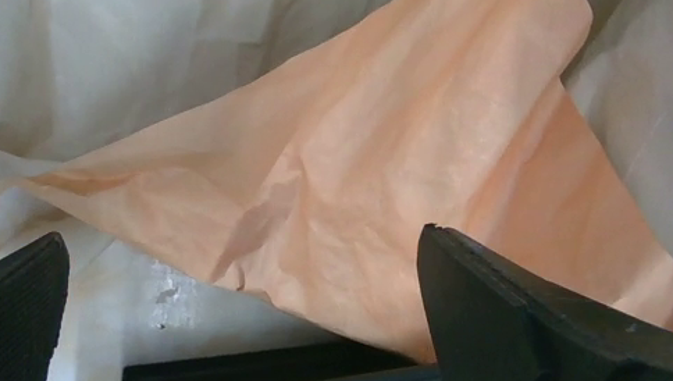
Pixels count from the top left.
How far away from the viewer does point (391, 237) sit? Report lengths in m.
0.264 m
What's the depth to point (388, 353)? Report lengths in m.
0.275 m
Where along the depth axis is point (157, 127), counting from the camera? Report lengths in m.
0.188 m
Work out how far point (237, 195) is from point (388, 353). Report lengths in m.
0.106 m
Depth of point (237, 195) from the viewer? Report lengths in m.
0.222 m
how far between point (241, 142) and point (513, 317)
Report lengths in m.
0.131 m
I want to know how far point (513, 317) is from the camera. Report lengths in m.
0.103 m
